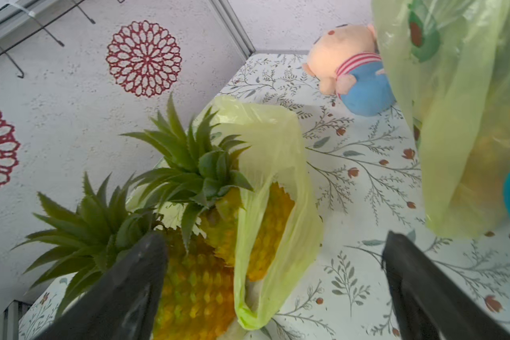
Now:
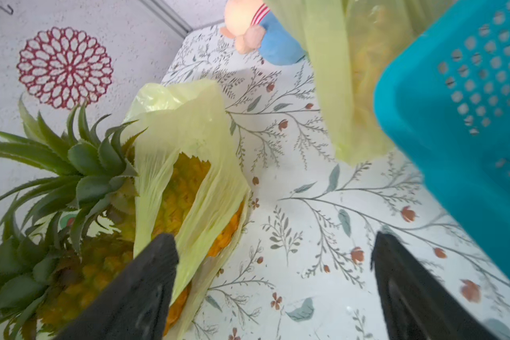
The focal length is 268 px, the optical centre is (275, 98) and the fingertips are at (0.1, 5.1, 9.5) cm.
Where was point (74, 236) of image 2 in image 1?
[185, 229]
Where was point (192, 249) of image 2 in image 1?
[283, 279]
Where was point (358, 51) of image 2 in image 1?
[482, 138]
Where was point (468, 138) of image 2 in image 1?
out of view
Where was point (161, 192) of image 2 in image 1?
[262, 211]
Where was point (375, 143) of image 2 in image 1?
[465, 223]
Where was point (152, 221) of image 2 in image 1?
[253, 237]
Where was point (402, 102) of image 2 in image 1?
out of view
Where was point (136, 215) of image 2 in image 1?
[238, 226]
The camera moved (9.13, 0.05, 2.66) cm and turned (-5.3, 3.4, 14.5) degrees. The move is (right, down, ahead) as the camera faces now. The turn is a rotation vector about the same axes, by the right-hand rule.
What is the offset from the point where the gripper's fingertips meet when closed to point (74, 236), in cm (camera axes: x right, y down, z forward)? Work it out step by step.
Match in image 1: (185, 229)
Lens distortion: small
Without the rotation = (185, 229) rotated by (5.3, -3.4, -14.5) degrees = (203, 221)
Disparity in x = 203 − 74 = 129 px
Pixels from centre = 203 − 275 = -72 px
Depth = (focal length × move right − pixels from centre × move ahead) ÷ disparity = (268 × 9.13 − (-72) × 2.66) ÷ 129 = (2446.84 − (-191.52)) ÷ 129 = 2638.36 ÷ 129 = 20.5 cm
Right of the camera ≈ -15.4 cm
Down from the camera ≈ 9.9 cm
From the fingertips = (right, down, depth) − fingertips = (-15.4, 9.9, 20.5) − (0.1, 5.1, 9.5) = (-15.5, 4.8, 11.0) cm
Between the fingers? no
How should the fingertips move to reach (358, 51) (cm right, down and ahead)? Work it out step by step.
Match in image 1: (482, 138)
Lens distortion: small
Without the rotation = (482, 138) rotated by (5.3, -3.4, -14.5) degrees = (458, 63)
Disparity in x = 458 − 358 = 100 px
Pixels from centre = 458 − 275 = 183 px
Depth = (focal length × move right − pixels from centre × move ahead) ÷ disparity = (268 × 9.13 − 183 × 2.66) ÷ 100 = (2446.84 − 486.78) ÷ 100 = 1960.06 ÷ 100 = 19.6 cm
Right of the camera ≈ 6.1 cm
Down from the camera ≈ -3.2 cm
From the fingertips = (right, down, depth) − fingertips = (6.1, -3.2, 19.6) − (0.1, 5.1, 9.5) = (6.0, -8.3, 10.1) cm
Between the fingers? no
